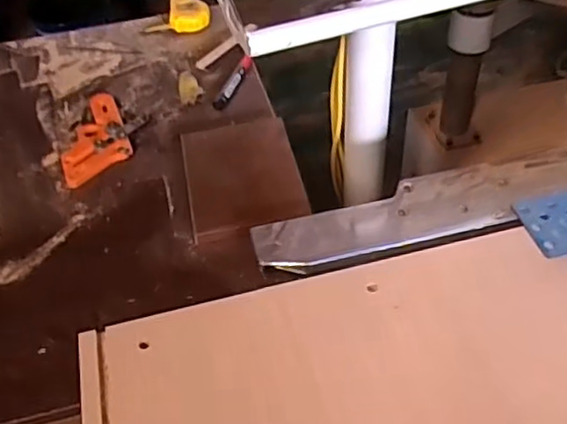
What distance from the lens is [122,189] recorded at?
826mm

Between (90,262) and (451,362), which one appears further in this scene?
(90,262)

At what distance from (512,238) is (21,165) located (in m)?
0.634

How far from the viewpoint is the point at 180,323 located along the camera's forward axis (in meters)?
0.641

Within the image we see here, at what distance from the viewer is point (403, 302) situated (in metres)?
0.651

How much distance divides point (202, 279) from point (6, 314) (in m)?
0.215

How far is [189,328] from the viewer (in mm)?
637

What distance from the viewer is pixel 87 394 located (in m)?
0.591

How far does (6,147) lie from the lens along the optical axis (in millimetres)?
893

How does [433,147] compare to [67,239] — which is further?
[433,147]

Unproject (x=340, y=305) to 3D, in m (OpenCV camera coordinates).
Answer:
(0.058, 0.094, 0.648)

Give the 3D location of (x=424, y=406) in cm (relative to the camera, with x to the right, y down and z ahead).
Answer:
(12.5, 17.2, 56.7)

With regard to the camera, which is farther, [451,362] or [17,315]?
[17,315]

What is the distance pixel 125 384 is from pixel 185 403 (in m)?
0.063

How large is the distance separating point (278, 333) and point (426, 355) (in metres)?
0.144

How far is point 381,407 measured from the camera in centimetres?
56.8

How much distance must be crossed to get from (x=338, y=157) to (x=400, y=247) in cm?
28.2

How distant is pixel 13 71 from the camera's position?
1.036 meters

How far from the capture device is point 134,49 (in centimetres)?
106.4

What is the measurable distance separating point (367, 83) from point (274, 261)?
0.298 m

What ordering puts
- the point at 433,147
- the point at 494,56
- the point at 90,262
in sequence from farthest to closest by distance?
the point at 494,56 > the point at 433,147 > the point at 90,262

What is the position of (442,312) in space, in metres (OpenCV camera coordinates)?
(0.159, 0.100, 0.640)

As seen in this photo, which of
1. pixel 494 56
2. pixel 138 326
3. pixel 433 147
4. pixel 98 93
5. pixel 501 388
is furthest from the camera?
pixel 494 56
